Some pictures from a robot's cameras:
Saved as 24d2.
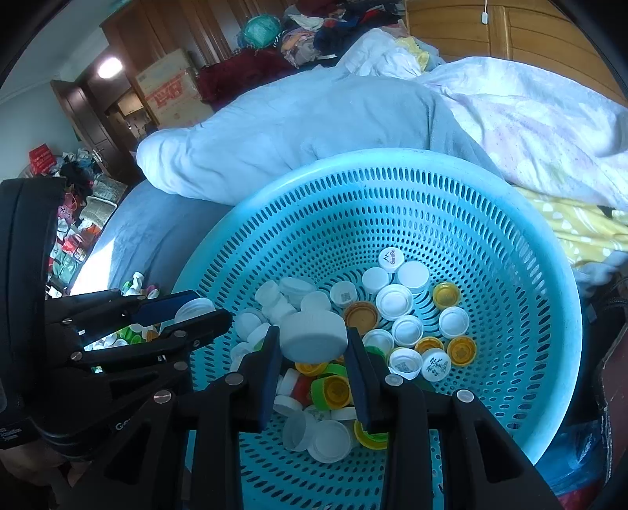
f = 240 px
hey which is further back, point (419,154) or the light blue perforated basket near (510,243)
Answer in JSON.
{"value": "point (419,154)"}
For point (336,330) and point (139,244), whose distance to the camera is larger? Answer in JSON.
{"value": "point (139,244)"}
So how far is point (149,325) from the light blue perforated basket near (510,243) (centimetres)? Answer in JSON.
{"value_cm": 29.5}
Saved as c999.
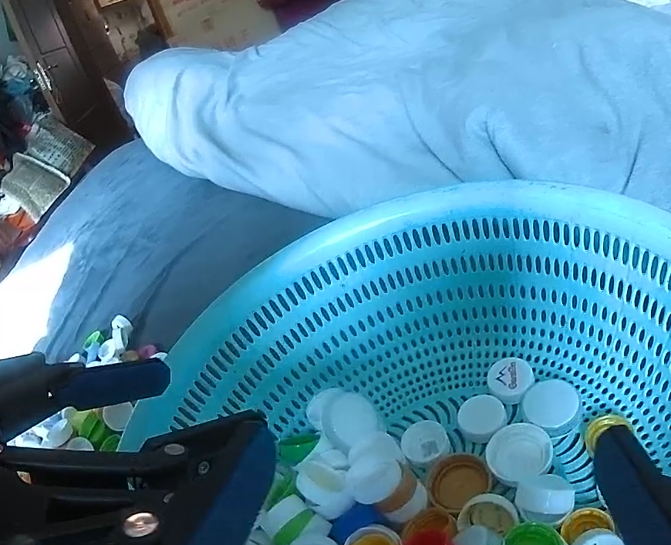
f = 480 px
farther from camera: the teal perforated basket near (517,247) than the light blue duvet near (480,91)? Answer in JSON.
{"value": false}
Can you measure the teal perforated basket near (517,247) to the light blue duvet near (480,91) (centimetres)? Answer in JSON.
{"value_cm": 20.5}
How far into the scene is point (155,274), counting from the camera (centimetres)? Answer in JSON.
{"value_cm": 64.6}
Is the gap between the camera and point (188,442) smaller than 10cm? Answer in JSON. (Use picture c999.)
{"value": false}
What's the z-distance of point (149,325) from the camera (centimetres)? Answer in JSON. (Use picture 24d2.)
{"value_cm": 14.1}
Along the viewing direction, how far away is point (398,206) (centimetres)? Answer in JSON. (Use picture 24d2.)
{"value_cm": 27.0}
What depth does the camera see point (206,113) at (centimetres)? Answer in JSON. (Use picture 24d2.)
{"value_cm": 127.6}
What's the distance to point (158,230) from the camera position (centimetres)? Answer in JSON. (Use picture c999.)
{"value_cm": 76.9}
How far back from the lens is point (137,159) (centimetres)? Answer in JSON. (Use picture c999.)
{"value_cm": 120.8}
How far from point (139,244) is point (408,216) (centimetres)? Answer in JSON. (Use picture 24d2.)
{"value_cm": 72.4}
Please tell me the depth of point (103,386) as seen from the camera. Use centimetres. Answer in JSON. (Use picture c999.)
{"value_cm": 19.9}
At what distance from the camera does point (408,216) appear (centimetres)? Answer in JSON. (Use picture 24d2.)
{"value_cm": 26.9}
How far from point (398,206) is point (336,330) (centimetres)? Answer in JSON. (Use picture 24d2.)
{"value_cm": 22.1}
